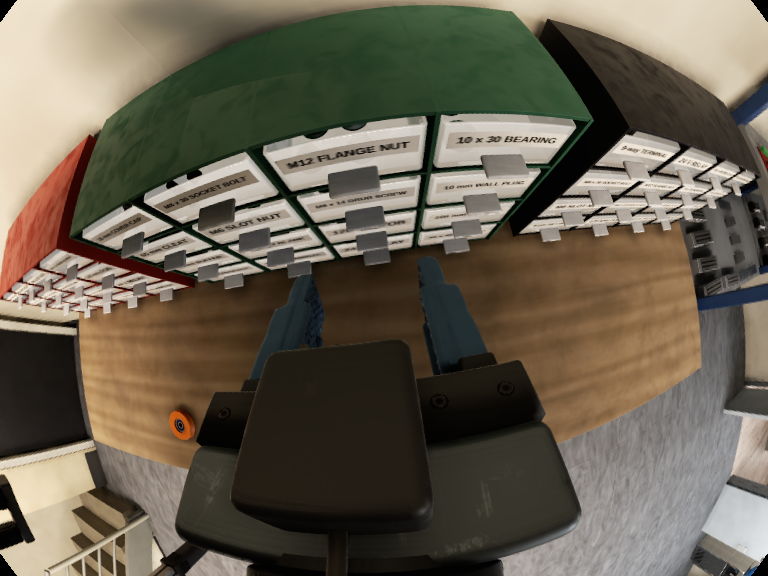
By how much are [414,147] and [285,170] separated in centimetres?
9.7

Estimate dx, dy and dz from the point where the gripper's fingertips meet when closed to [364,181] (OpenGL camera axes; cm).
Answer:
(-0.6, 8.0, -4.5)

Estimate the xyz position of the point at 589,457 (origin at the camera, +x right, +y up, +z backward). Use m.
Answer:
(1.214, -1.001, -1.132)

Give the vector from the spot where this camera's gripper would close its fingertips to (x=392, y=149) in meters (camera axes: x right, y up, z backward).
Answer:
(0.015, 0.099, -0.028)

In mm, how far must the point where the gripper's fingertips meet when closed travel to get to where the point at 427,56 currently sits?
176

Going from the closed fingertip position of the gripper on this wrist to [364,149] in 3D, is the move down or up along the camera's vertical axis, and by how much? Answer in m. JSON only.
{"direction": "up", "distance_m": 0.097}

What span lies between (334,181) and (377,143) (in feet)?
0.154

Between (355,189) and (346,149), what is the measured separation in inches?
1.30

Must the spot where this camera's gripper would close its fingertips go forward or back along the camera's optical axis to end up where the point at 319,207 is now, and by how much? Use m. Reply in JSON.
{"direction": "forward", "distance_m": 0.103}

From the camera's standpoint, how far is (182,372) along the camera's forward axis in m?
0.438

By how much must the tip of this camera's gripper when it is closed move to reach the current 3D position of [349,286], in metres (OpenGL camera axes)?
(-0.046, 0.002, -0.287)

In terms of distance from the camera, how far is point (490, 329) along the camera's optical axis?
422 millimetres

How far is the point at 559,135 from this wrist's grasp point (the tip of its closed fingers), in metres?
0.192

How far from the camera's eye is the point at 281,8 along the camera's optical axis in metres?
0.170

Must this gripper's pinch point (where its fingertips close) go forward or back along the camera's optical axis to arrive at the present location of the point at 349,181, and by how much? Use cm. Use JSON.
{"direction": "forward", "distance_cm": 4.6}

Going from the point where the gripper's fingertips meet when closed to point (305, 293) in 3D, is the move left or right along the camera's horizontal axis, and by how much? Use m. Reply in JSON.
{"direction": "left", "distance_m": 0.030}

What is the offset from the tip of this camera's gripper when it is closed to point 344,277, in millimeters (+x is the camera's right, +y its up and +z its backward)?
(-54, 16, -289)

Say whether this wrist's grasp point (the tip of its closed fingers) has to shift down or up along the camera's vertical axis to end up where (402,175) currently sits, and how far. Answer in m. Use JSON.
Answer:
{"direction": "up", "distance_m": 0.094}

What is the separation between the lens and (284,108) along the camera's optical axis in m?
0.156

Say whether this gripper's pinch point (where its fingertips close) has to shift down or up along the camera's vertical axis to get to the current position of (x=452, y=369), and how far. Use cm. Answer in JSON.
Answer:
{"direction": "down", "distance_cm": 2.8}
